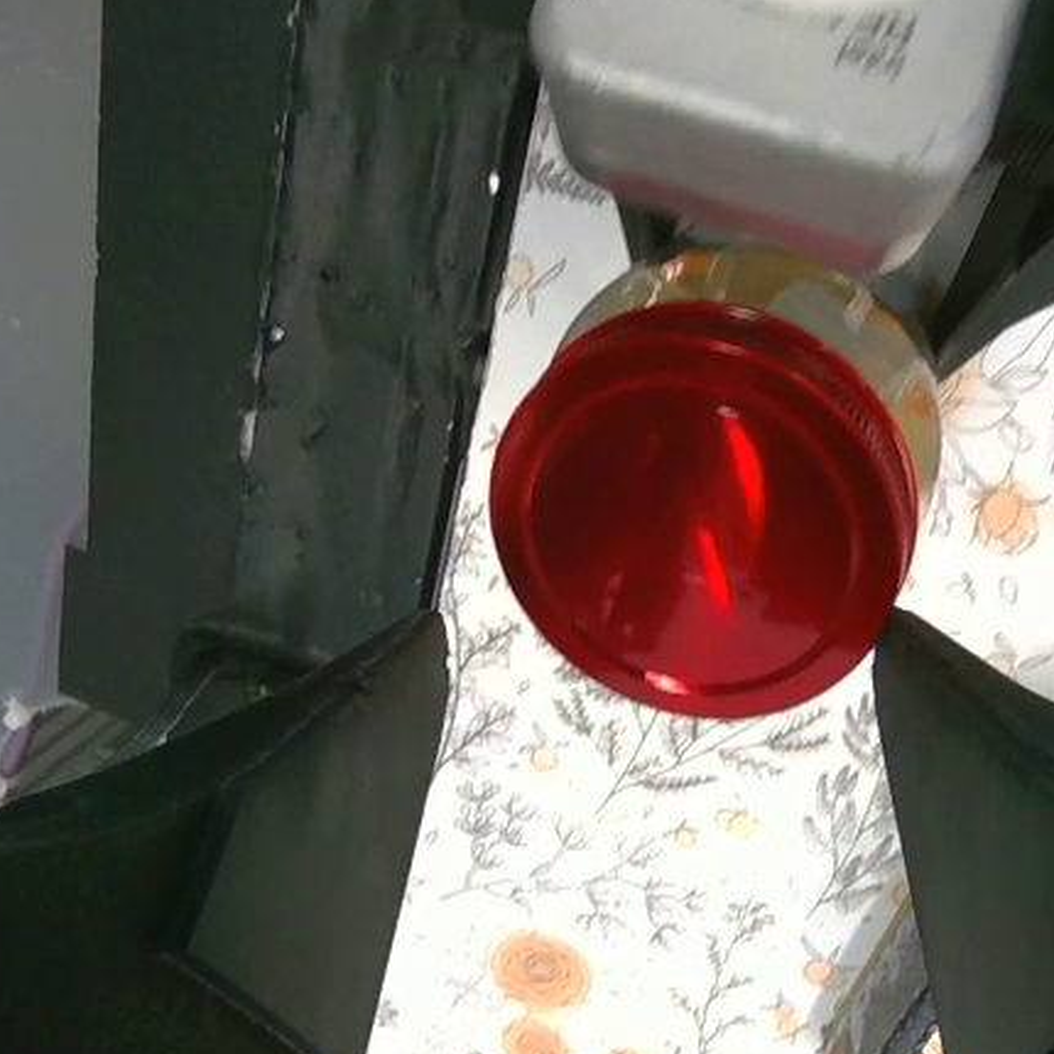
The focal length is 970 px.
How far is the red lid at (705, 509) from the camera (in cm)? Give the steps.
True span ≈ 6.0 cm
Edge pixels: (516, 414), (891, 602)
Apparent span = √((891 − 516)² + (602 − 414)²) = 419 px
Distance = focal length × true span / apparent span = 970 × 6.0 / 419 = 13.9 cm
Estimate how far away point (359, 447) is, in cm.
29.7
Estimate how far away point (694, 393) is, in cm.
13.0
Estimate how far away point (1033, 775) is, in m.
0.086
